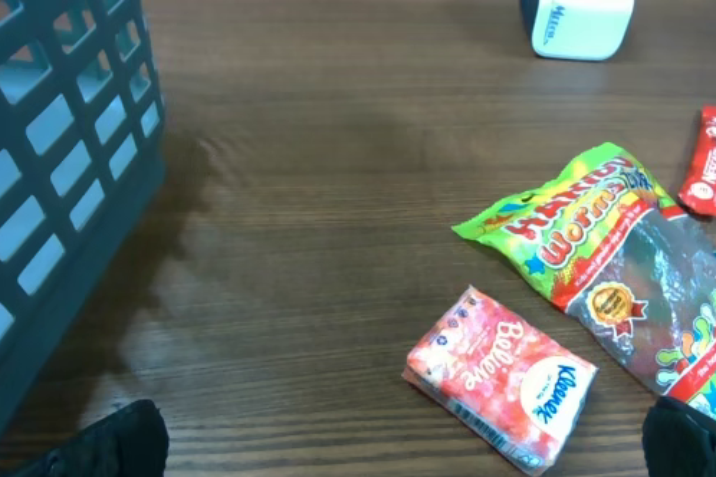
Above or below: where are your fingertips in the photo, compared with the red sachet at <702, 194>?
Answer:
below
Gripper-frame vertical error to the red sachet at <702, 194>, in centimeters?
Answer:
down 2.8 cm
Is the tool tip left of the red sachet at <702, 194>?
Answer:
yes
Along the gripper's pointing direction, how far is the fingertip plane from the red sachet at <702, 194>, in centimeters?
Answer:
approx. 23.8 cm
